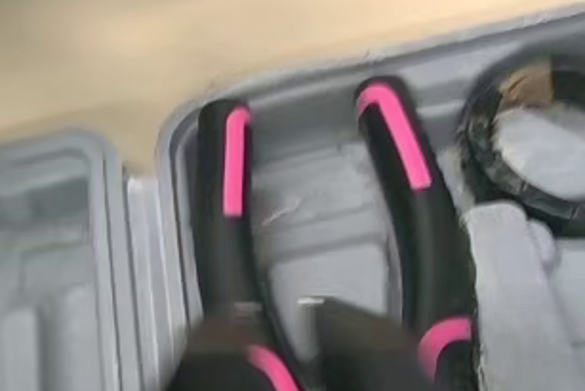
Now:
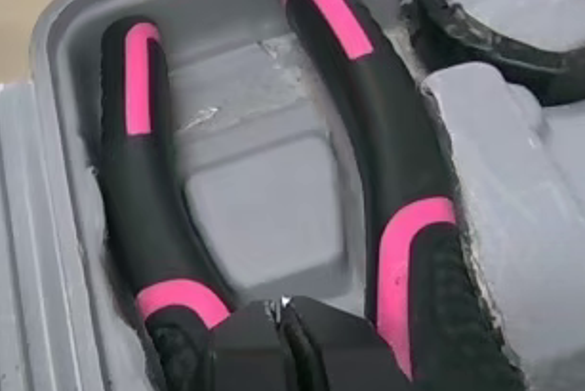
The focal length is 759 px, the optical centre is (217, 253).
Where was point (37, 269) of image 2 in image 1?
[152, 334]
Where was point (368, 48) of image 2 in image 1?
[426, 181]
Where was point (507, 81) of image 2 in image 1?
[530, 219]
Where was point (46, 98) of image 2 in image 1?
[166, 194]
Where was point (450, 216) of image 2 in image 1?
[468, 334]
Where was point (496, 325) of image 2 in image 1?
out of view
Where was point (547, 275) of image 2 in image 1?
[536, 387]
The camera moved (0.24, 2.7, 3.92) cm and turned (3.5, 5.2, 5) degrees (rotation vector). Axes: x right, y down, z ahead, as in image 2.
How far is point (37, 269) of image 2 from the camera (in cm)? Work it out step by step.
Same point in image 1: (152, 334)
Lens distortion: small
Without the rotation = (152, 334) rotated by (-3.5, -5.2, -5) degrees = (91, 391)
Shift in y = 391 - 269 = 122 px
Pixels from centre = 391 - 253 = 138 px
Depth = (focal length * move down - pixels from centre * move ahead) / shift = (759 * 2.7 - 138 * 3.92) / 122 = (2049.3 - 540.96) / 122 = 1508.34 / 122 = 12.4 cm
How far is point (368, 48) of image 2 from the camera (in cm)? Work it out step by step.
Same point in image 1: (426, 181)
Lens distortion: small
Without the rotation = (426, 181) rotated by (-3.5, -5.2, -5) degrees = (348, 214)
Shift in y = 214 - 48 = 166 px
Pixels from centre = 214 - 253 = -39 px
Depth = (focal length * move down - pixels from centre * move ahead) / shift = (759 * 2.7 - (-39) * 3.92) / 166 = (2049.3 - (-152.88)) / 166 = 2202.18 / 166 = 13.3 cm
